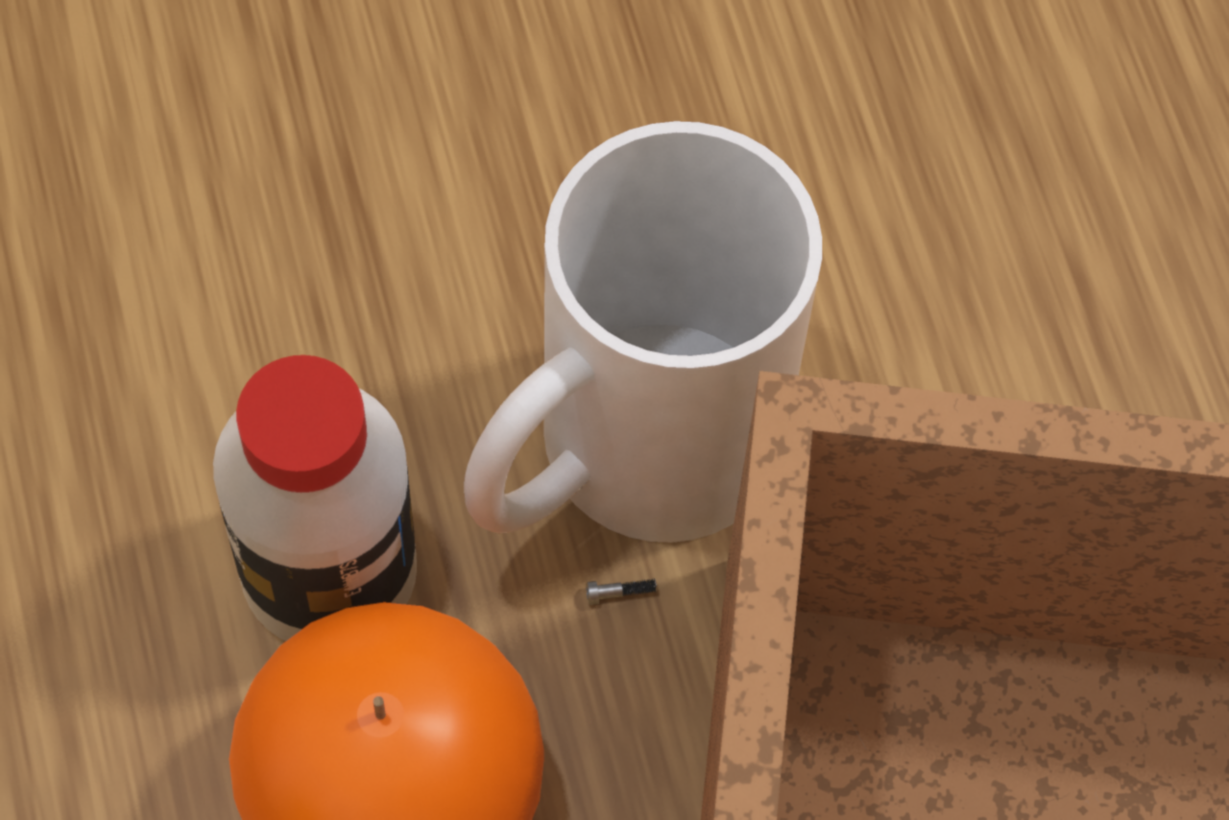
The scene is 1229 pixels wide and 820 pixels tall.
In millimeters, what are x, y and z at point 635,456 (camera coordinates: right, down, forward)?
(5, 12, 714)

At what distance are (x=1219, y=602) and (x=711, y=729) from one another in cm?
13.2

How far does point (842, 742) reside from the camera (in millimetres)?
738

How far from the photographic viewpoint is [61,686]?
742 millimetres

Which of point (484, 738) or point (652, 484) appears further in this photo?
point (652, 484)

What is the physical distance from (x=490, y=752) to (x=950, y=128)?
0.25 metres

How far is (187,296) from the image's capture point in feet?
2.59

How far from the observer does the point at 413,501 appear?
766 millimetres

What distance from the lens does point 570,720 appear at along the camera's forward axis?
74.2 cm

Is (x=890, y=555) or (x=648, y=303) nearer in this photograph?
(x=890, y=555)

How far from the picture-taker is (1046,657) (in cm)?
74.9

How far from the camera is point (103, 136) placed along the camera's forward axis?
2.658 feet

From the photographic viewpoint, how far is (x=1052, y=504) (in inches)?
26.36

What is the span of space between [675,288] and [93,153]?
0.17 m

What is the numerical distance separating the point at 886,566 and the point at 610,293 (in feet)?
0.35

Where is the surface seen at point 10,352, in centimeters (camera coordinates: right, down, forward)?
(-16.6, -1.6, 78.1)

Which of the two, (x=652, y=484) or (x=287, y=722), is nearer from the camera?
(x=287, y=722)
